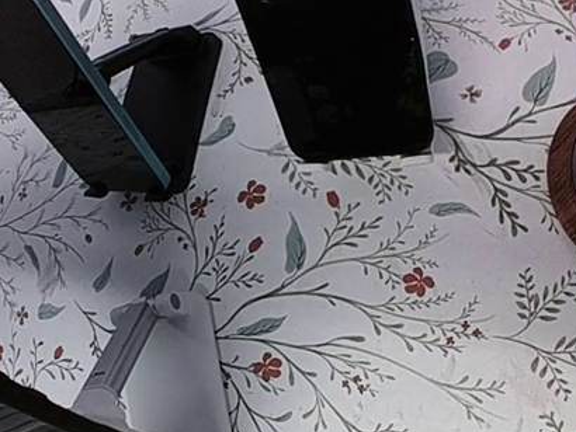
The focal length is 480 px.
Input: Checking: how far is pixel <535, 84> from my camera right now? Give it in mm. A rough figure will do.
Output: Roughly 222 mm
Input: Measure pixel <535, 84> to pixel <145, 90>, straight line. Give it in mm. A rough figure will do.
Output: Roughly 248 mm
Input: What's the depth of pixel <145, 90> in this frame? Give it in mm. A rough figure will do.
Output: Roughly 317 mm
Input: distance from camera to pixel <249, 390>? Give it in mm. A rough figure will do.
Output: Roughly 241 mm
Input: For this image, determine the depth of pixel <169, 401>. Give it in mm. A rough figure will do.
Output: Roughly 253 mm
